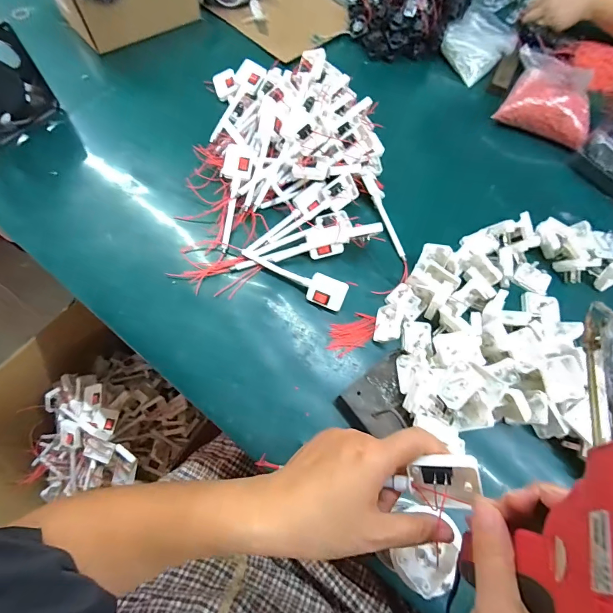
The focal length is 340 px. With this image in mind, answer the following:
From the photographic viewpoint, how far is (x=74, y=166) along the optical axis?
1.699 feet

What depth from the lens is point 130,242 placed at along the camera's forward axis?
0.48 meters

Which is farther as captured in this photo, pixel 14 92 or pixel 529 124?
pixel 529 124

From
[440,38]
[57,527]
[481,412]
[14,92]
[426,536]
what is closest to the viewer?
[426,536]

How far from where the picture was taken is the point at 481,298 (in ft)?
1.53

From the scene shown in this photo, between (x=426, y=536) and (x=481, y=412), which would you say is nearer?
(x=426, y=536)

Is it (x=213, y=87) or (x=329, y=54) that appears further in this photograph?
(x=329, y=54)

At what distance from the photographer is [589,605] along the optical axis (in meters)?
0.14

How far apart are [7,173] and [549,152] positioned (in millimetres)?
889

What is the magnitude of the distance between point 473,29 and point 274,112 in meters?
0.49

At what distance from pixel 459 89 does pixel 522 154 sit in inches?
7.42

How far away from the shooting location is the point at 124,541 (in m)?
0.26

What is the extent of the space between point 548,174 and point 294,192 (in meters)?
0.48

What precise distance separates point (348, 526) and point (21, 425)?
81.8cm

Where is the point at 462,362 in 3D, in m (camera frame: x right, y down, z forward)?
(0.178, 0.064, 0.392)

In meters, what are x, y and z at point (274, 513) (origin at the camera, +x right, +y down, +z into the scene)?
(-0.020, 0.134, 0.224)

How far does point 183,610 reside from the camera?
315 millimetres

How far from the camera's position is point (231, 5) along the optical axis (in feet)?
2.24

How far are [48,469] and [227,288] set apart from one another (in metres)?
0.61

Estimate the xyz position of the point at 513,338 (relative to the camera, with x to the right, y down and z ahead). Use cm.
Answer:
(25.7, 3.9, 42.7)

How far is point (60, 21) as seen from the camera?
650 mm

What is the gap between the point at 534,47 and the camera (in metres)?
0.67

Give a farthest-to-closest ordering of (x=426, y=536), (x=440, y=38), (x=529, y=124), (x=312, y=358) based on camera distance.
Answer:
(x=440, y=38)
(x=529, y=124)
(x=312, y=358)
(x=426, y=536)
